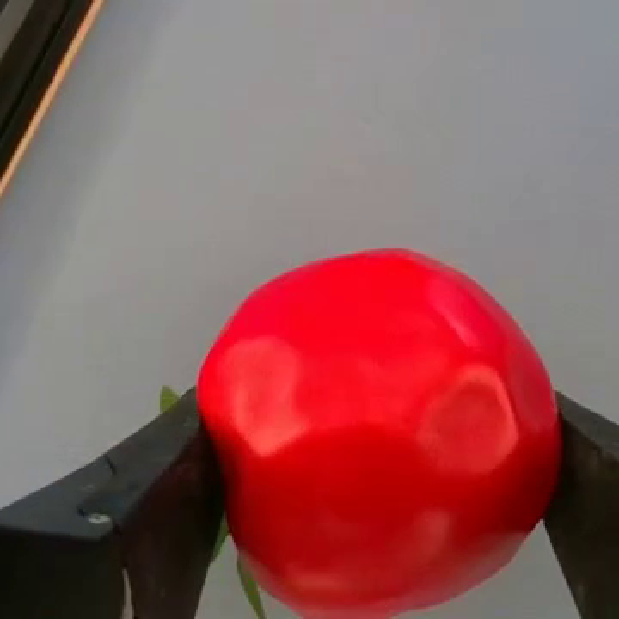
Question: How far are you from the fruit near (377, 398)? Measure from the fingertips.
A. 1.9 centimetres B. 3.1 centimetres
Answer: B.

